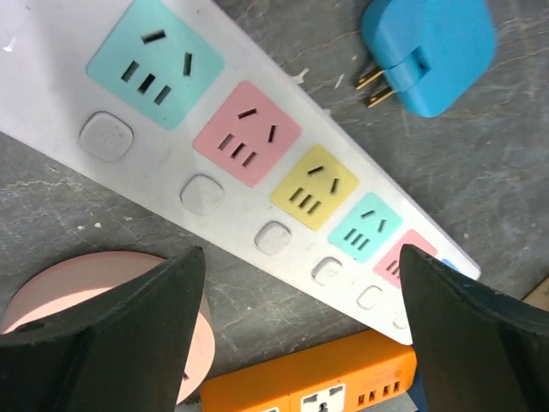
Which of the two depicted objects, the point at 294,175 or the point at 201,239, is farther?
the point at 201,239

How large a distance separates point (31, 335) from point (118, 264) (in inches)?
4.62

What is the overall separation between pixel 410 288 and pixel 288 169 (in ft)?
0.23

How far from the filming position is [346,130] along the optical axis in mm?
198

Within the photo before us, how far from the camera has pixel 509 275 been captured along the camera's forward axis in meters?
0.32

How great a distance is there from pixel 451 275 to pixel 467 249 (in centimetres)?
20.3

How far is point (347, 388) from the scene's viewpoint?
0.858 feet

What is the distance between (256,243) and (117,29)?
10.1cm

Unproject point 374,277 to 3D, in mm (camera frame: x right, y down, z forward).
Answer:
(59, 42, 215)

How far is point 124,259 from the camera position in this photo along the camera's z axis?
0.19 meters

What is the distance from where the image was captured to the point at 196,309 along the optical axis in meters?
0.14

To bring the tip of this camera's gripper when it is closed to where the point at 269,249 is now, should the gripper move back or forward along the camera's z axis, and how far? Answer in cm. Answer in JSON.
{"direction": "forward", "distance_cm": 3.1}

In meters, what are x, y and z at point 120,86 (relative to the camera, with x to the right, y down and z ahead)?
(-0.052, -0.041, 0.131)

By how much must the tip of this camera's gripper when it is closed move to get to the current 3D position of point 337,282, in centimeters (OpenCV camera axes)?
(2.5, 2.4, 5.9)

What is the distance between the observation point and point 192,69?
0.441ft

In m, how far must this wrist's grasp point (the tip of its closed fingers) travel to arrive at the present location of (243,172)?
0.04

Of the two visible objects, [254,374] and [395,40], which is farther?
[254,374]

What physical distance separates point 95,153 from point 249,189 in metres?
0.06

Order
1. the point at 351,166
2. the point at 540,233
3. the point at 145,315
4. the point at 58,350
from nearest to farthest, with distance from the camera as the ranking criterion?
the point at 58,350 < the point at 145,315 < the point at 351,166 < the point at 540,233

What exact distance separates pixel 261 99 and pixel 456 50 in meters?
0.10

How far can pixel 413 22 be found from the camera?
0.533ft

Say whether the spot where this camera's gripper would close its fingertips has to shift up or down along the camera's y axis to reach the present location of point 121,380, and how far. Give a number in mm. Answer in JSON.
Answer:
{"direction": "down", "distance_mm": 19}

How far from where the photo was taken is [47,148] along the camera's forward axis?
13.3 cm

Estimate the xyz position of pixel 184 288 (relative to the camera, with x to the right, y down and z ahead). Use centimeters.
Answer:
(-3.0, 2.8, 12.7)

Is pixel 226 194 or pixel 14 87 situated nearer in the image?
pixel 14 87

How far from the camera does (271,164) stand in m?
0.16

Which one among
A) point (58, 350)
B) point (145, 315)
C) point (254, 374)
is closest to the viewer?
point (58, 350)
